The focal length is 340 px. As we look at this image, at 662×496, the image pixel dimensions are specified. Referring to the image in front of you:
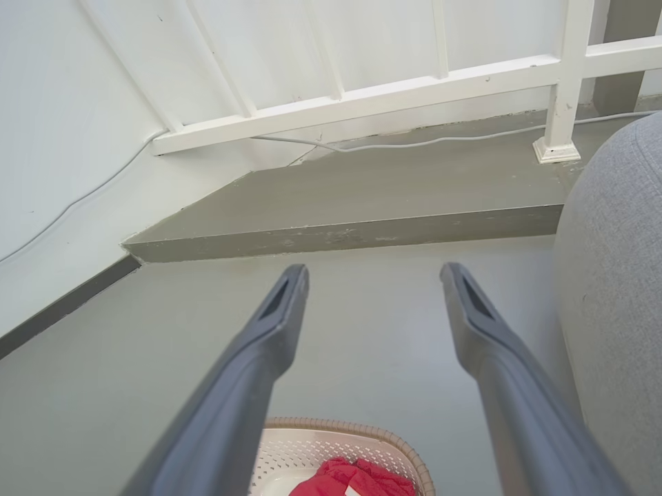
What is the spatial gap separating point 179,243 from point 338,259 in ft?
1.24

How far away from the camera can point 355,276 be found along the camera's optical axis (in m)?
0.63

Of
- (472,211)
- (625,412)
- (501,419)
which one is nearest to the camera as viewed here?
(501,419)

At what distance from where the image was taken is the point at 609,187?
0.820 feet

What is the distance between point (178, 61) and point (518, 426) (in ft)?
2.77

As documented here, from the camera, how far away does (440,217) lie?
0.58 m

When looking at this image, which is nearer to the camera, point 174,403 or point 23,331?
point 174,403

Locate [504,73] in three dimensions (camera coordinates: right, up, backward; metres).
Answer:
(0.271, 0.273, -0.498)

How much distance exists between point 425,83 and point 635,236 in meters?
0.43

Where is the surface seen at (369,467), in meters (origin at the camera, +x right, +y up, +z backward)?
(0.042, -0.236, -0.357)

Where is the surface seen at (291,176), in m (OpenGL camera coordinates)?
(-0.092, 0.170, -0.821)

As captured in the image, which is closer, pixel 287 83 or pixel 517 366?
pixel 517 366

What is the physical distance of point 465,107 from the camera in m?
0.74

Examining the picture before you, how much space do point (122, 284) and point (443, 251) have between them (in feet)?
2.48

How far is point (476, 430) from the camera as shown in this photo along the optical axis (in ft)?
1.30

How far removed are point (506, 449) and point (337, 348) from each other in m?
0.50

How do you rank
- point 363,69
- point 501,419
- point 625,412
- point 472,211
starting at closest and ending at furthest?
point 501,419
point 625,412
point 472,211
point 363,69

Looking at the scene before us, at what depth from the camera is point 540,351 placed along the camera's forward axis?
0.43 metres

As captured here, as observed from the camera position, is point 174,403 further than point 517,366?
Yes

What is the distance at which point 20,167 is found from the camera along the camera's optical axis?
671 mm

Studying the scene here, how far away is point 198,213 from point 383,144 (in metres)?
0.47

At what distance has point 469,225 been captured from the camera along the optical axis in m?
0.57

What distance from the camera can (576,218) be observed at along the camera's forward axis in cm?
29.9
